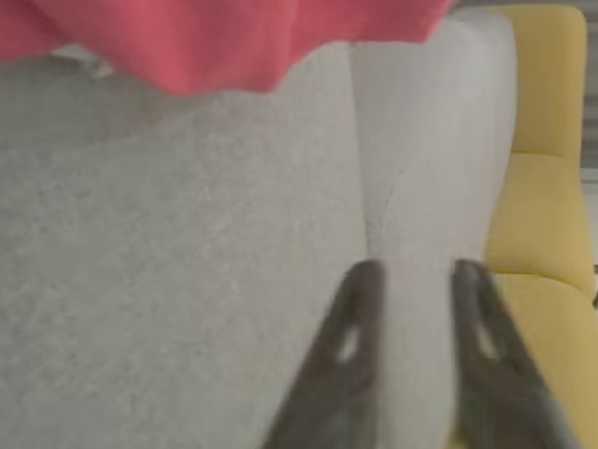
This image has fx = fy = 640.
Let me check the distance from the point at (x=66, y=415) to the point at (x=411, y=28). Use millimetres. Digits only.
131
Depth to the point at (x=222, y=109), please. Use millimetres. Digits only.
220
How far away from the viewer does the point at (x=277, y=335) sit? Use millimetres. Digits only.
265
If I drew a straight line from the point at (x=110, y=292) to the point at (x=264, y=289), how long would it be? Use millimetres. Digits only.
89
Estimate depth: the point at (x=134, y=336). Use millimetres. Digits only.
180
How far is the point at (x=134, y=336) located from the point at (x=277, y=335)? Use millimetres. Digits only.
93
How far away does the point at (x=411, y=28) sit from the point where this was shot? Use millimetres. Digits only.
176
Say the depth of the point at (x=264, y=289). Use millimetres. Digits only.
253
